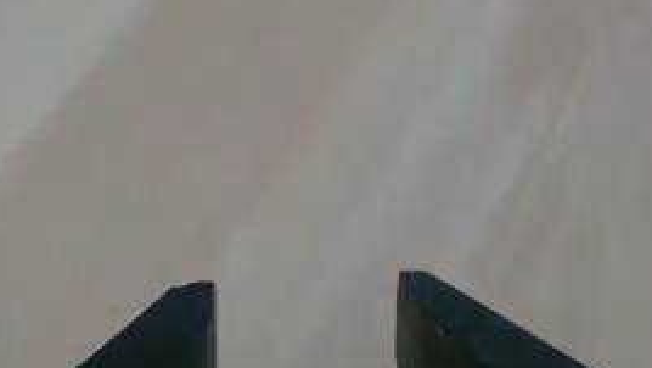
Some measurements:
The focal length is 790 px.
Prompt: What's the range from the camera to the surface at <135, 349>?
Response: 7.9 centimeters

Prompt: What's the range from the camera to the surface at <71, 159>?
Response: 16.2 centimeters

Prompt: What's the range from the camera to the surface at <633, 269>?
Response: 17.5 centimeters

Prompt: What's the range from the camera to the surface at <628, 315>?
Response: 17.1 centimeters

